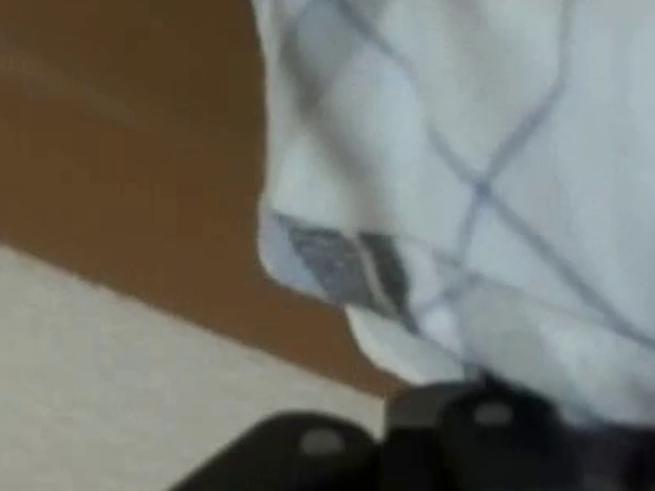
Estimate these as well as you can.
Query: Guess how far point (297, 451) is from the lens. (Unit: centimeters)
Result: 11.8 cm
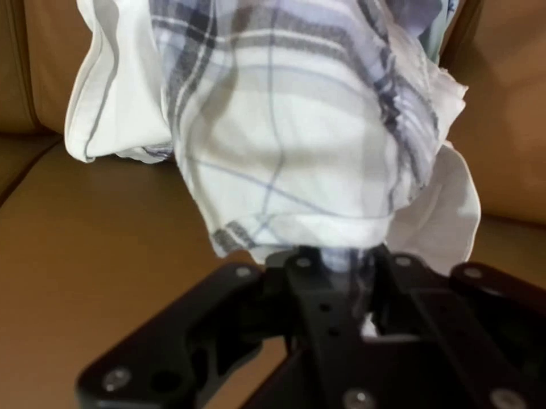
Query: Guess how far point (487, 118) is from the lens. (Unit: centimeters)
Result: 64.1 cm
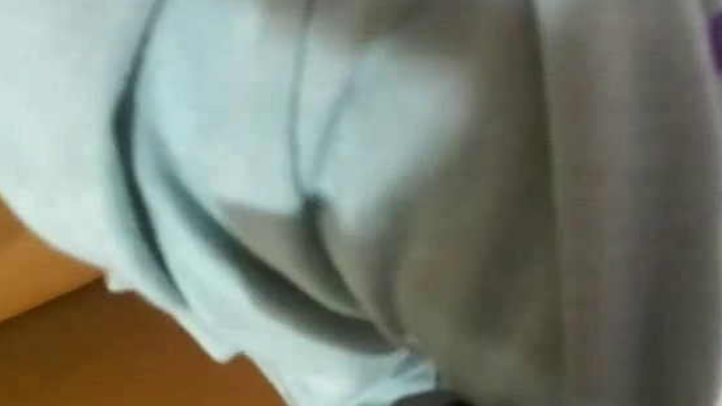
Query: Guess how far point (153, 365) is from the lens. (Unit: centimeters)
Result: 52.5 cm
